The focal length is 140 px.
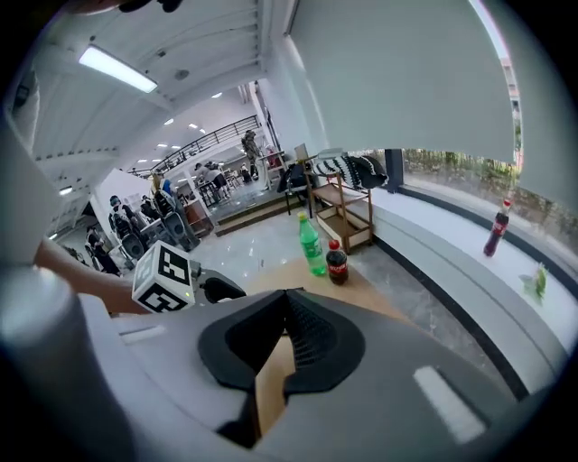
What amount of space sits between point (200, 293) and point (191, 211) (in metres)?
2.950

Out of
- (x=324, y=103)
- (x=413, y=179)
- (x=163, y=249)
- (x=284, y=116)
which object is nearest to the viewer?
(x=163, y=249)

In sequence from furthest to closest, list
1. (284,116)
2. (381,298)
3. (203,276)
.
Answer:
(284,116) > (381,298) > (203,276)

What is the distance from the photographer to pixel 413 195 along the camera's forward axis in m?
0.810

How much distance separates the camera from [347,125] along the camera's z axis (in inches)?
42.92

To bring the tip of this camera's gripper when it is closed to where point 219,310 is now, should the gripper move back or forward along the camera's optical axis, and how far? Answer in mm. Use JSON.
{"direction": "back", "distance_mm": 39}

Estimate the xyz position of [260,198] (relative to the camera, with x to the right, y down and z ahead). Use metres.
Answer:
(-0.624, -0.635, 2.976)

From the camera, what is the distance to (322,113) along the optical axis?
133.9cm

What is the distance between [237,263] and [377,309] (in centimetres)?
153.0

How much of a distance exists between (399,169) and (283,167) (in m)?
2.345

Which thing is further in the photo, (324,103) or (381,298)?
(324,103)

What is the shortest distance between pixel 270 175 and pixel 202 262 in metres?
2.403

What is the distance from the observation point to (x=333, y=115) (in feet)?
3.911

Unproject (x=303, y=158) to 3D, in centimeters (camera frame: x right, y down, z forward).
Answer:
(25.5, -115.4, 213.4)

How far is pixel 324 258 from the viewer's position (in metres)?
0.474

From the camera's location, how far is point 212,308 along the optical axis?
0.069 m

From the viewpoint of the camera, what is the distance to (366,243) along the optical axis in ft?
3.711

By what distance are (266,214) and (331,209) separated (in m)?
1.242

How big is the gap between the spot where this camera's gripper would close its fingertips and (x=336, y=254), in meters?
0.303

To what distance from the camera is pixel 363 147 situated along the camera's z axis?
1.035 m

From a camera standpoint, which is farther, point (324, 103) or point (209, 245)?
point (209, 245)

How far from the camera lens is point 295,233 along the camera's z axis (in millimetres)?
1725

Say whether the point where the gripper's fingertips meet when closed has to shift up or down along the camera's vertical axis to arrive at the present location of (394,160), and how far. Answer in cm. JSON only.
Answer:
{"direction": "up", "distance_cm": 56.9}

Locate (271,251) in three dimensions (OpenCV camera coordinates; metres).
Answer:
(-0.201, 0.279, 1.571)

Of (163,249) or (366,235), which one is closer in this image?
(163,249)

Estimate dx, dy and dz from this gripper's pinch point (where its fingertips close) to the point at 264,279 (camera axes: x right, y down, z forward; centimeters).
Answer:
(-9.6, 16.6, 44.6)

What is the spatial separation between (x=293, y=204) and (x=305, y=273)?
1983 millimetres
